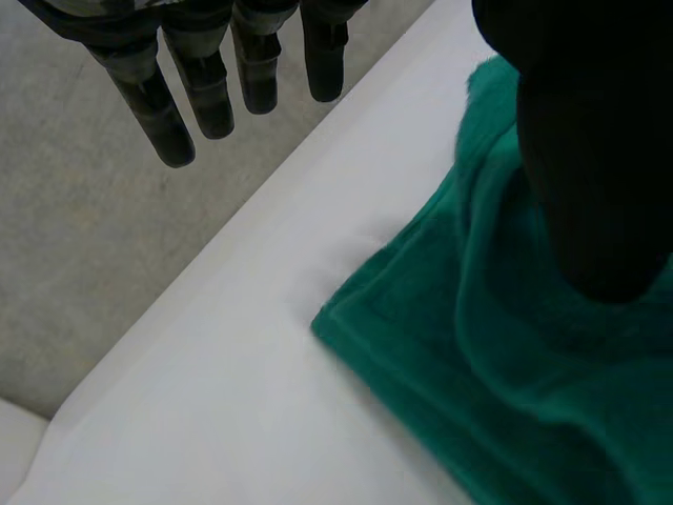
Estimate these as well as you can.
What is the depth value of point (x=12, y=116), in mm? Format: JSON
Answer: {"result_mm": 496}
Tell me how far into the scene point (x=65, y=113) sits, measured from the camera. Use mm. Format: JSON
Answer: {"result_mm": 515}
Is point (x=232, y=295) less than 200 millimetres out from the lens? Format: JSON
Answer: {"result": false}
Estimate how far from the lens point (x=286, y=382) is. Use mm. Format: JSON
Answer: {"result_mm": 226}
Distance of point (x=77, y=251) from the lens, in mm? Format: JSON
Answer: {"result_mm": 556}
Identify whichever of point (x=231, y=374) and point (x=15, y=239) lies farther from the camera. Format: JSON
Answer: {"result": "point (x=15, y=239)"}
